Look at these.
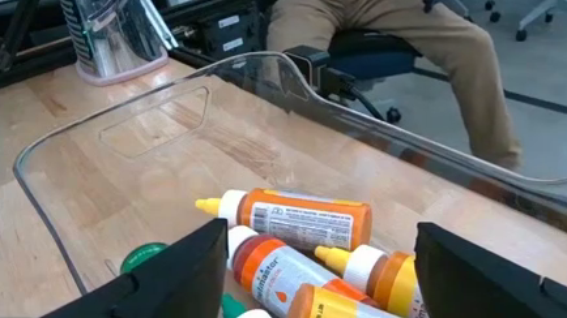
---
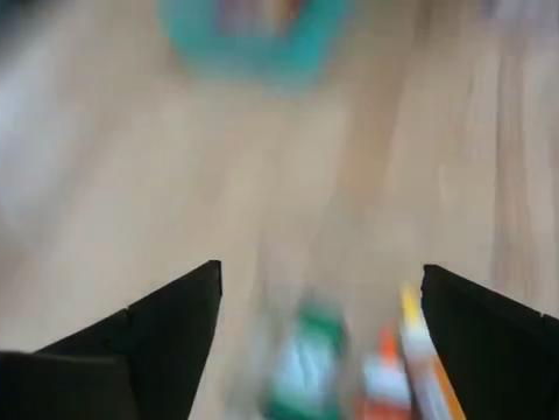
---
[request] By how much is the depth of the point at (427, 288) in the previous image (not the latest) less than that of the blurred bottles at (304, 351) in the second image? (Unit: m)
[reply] 0.169 m.
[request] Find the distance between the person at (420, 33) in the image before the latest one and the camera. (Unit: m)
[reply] 0.891 m.
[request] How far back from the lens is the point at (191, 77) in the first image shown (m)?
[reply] 0.569 m.
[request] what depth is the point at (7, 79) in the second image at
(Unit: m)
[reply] 0.429 m.
